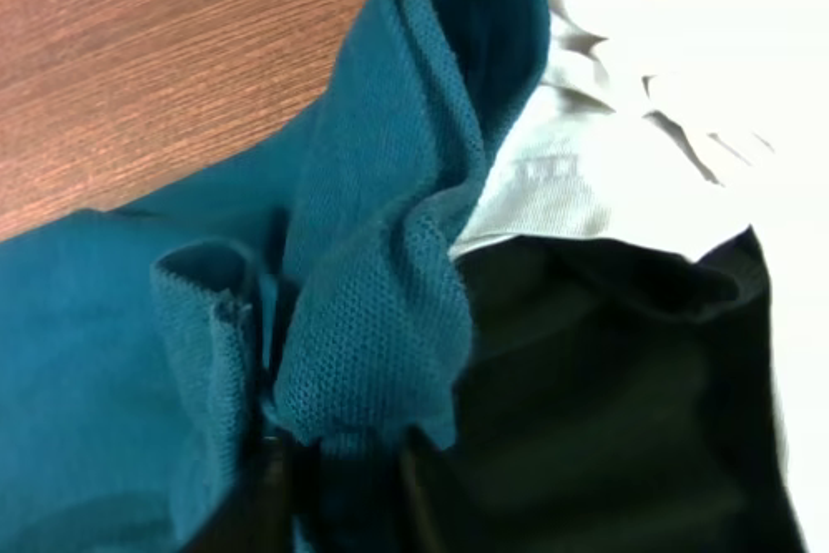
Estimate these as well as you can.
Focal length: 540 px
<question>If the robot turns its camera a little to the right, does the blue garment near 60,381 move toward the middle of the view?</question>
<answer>No</answer>
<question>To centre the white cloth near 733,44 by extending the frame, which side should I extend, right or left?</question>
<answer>Right</answer>
